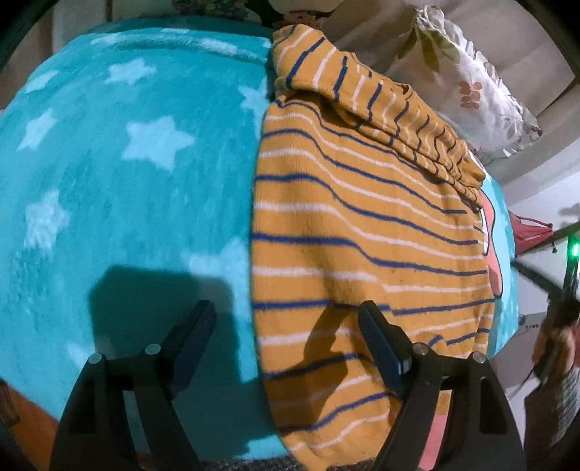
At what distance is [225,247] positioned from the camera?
13.3cm

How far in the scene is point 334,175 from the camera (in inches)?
6.56

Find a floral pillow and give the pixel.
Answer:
(467,79)

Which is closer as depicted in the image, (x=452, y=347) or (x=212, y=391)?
(x=212, y=391)

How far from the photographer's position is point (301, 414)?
10.8cm

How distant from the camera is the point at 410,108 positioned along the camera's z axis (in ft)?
0.640

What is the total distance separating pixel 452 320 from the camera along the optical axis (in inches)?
7.37

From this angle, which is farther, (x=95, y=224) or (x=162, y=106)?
(x=162, y=106)

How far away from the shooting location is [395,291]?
15.9cm

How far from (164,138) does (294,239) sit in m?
0.121

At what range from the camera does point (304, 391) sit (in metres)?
0.115

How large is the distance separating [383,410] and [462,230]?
23.6cm

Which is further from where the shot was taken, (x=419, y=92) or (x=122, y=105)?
(x=419, y=92)

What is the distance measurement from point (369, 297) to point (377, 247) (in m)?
0.053

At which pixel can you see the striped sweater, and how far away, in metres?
(362, 224), 0.167 metres

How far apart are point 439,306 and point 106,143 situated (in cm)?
33.0

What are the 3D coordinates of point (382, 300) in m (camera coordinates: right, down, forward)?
(0.062, 0.037, 0.131)

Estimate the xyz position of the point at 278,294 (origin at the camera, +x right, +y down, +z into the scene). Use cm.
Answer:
(-0.5, 3.0, 12.9)

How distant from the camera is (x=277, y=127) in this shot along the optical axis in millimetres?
154

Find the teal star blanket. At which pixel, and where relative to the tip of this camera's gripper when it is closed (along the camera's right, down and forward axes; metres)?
(127, 188), offset (-0.105, -0.071, -0.014)
